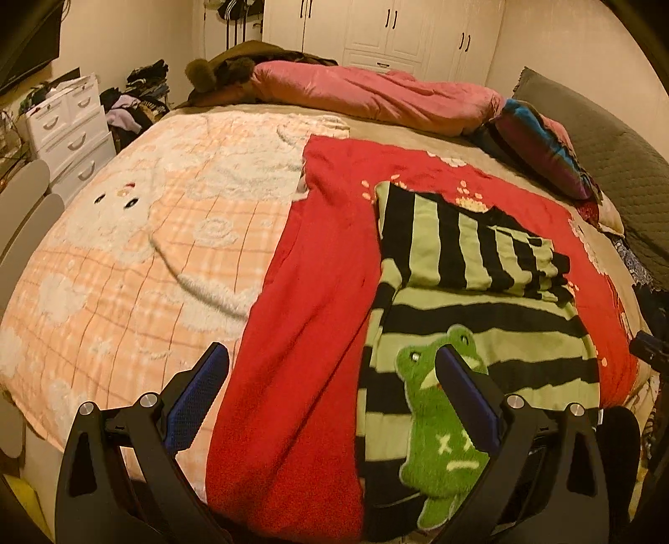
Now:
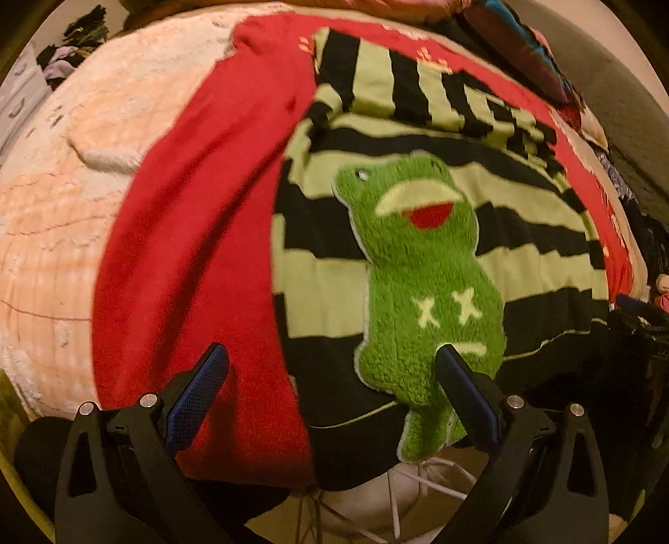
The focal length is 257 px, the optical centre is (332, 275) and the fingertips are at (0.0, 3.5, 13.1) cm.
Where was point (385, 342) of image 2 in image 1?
[418, 462]
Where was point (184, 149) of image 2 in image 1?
[285, 316]
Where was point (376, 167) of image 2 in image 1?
[423, 350]
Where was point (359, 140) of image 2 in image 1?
[413, 316]
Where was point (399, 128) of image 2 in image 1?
[441, 298]
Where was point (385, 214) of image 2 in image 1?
[426, 387]
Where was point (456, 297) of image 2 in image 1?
[464, 433]
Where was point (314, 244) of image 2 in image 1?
[382, 406]
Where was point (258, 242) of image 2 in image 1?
[347, 405]
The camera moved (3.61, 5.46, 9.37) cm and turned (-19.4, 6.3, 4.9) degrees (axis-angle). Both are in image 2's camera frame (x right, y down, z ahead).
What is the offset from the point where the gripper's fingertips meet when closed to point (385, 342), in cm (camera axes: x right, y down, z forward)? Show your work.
In image 1: (418, 462)
Lens distortion: too large to triangulate
Depth by eye ≈ 12.1 cm
Right of the camera ≈ 2.6 cm
Down from the camera ≈ 3.3 cm
From the fingertips = (right, down, depth) − fingertips = (2.6, 3.3, 12.1) − (0.0, 3.5, 13.1) = (2.6, -0.2, -1.0) cm
Between the fingers? maybe
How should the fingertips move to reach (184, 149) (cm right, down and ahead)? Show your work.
In image 1: (285, 316)
Lens distortion: too large to triangulate
Depth by eye ≈ 14.8 cm
Right of the camera ≈ -10.8 cm
Down from the camera ≈ -9.2 cm
From the fingertips = (right, down, depth) − fingertips = (-10.8, -9.2, 14.8) − (0.0, 3.5, 13.1) = (-10.8, -12.7, 1.7) cm
Between the fingers? no
